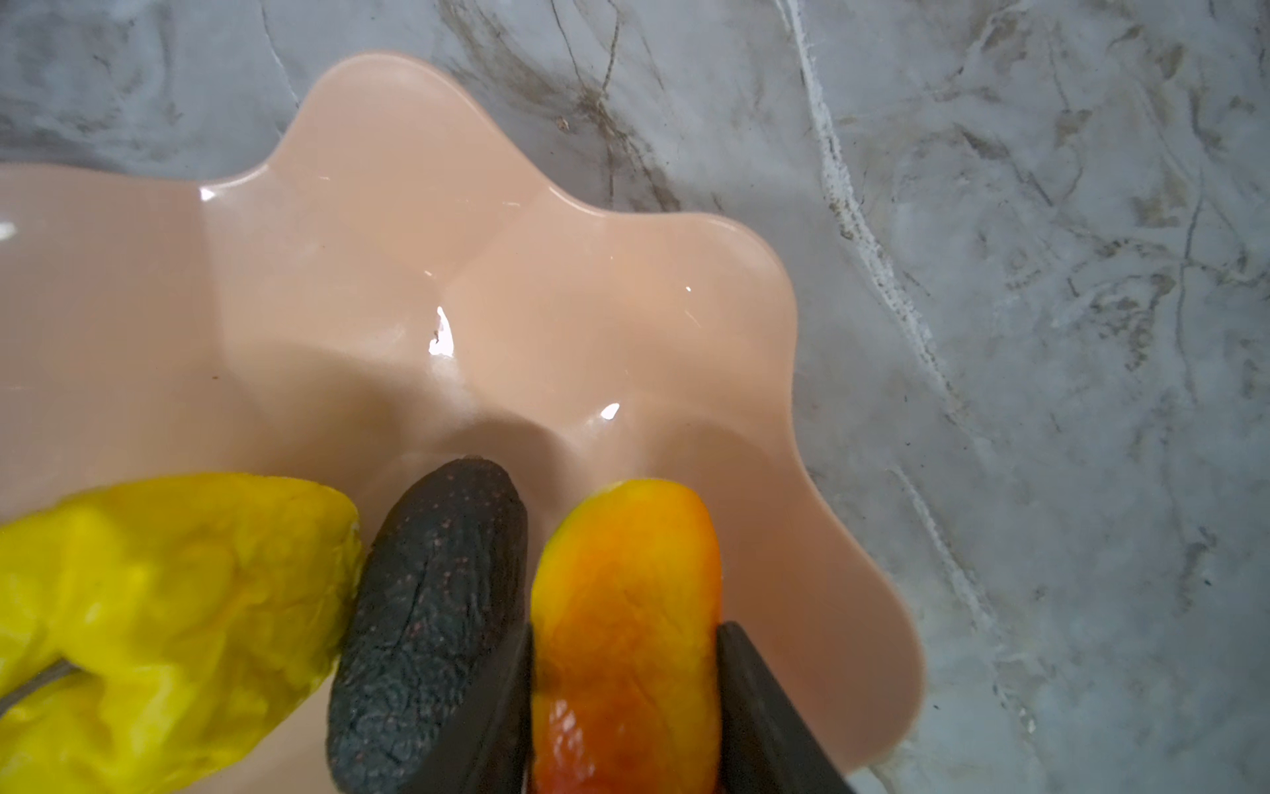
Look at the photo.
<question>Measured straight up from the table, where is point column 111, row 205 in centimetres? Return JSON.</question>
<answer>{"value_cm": 5.8}</answer>
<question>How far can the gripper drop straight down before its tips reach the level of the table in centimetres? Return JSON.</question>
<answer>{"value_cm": 7.1}</answer>
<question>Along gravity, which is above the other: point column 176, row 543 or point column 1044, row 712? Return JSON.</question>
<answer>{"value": "point column 176, row 543"}</answer>
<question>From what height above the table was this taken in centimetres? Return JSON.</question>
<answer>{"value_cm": 16.8}</answer>
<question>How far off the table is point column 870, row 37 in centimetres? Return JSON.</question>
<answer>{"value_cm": 0.0}</answer>
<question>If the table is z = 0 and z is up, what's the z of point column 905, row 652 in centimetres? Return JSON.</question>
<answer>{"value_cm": 6.8}</answer>
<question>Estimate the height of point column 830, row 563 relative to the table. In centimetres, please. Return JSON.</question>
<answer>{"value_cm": 5.7}</answer>
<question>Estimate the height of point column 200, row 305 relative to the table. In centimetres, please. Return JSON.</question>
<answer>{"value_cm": 3.9}</answer>
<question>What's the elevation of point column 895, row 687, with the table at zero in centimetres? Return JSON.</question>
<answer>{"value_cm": 6.7}</answer>
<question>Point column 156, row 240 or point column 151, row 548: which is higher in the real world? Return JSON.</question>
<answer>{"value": "point column 151, row 548"}</answer>
